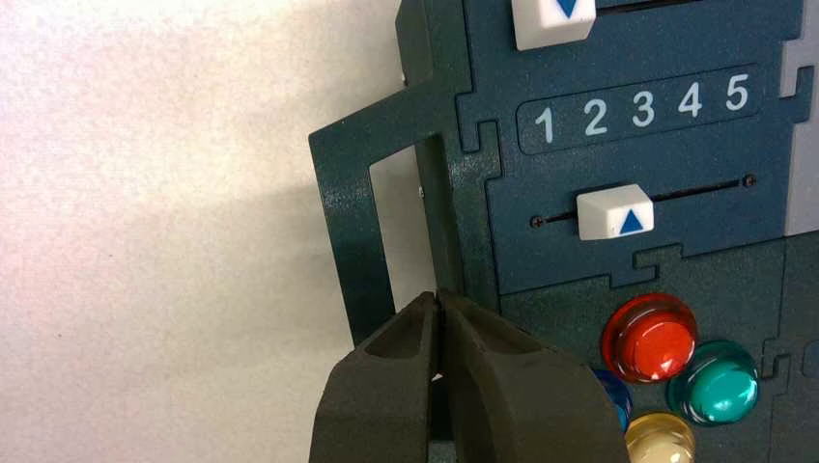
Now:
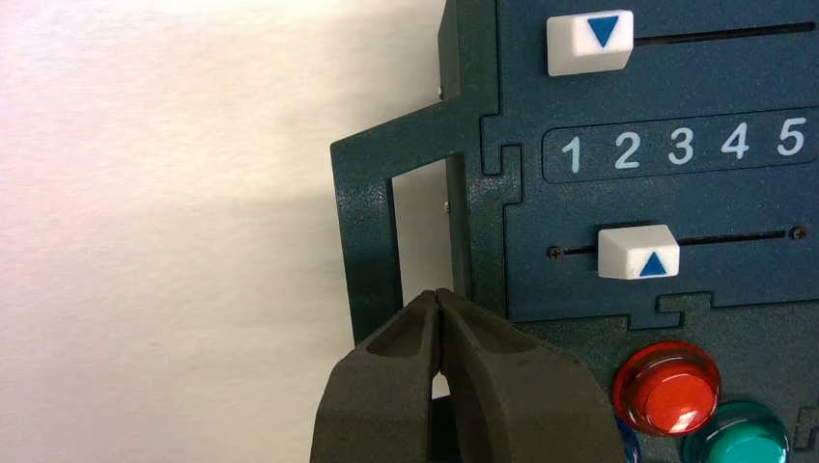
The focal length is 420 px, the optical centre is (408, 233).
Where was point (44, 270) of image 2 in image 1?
out of view
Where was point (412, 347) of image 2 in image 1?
on the gripper
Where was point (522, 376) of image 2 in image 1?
on the gripper
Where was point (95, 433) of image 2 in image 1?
out of view
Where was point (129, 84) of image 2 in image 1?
out of view
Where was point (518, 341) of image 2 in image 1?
on the gripper
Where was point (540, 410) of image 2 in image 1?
on the gripper
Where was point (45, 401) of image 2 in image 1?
out of view
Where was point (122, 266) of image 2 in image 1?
out of view
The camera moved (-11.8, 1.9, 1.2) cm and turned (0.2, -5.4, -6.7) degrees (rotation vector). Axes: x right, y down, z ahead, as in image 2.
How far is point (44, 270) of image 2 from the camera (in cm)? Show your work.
Same point in image 1: out of view, so can't triangulate
Depth: about 21.2 cm
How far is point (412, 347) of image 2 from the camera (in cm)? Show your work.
Same point in image 1: it moves with the camera, so can't triangulate
Depth: about 9.2 cm
